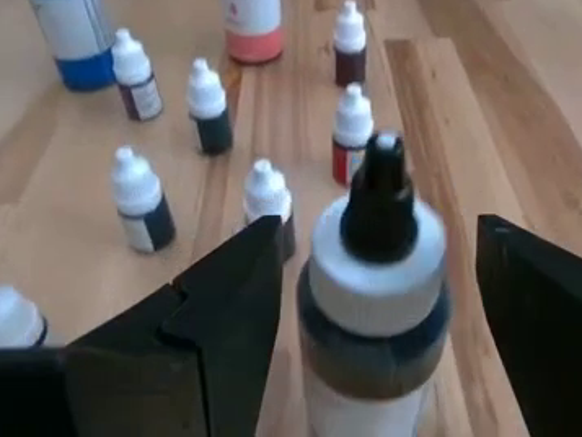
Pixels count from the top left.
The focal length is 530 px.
the tiny white-capped food-coloring bottle located at (142, 207) width, estimated ... 1.8 cm.
the tiny white-capped food-coloring bottle located at (142, 207) distance from lens ... 20.0 cm.
